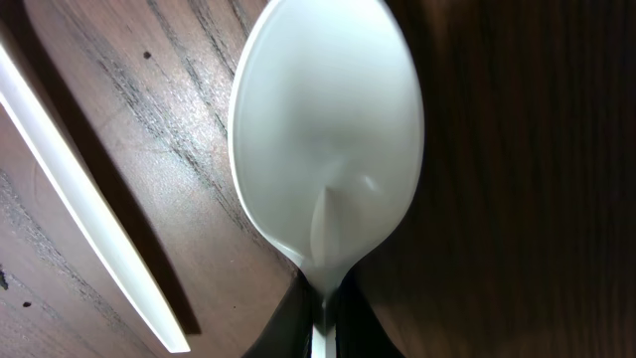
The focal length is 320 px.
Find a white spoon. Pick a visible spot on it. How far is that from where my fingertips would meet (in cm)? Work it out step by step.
Where the fingertips would meet: at (317, 294), depth ≈ 9.5 cm
White spoon: at (328, 110), depth ≈ 6.6 cm
Ahead = object depth - fingertip depth = 6.6 - 9.5 = -2.9 cm
Right of the fingertips ≈ 0.2 cm
Down from the fingertips ≈ -4.8 cm
Distance = √(ahead² + right² + down²) = √((-2.9)² + 0.2² + (-4.8)²) = 5.6 cm
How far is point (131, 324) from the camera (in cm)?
10.8
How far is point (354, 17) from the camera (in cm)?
5.8
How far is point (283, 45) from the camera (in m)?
0.061
